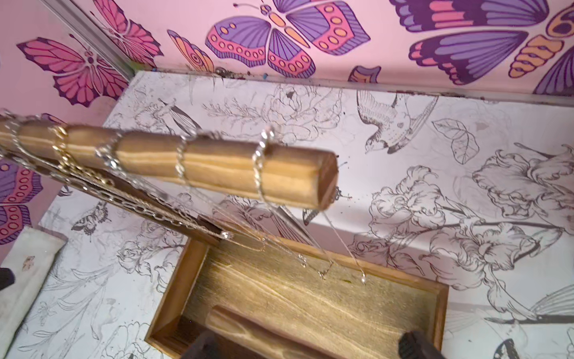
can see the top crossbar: yep
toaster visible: nope
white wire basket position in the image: not found
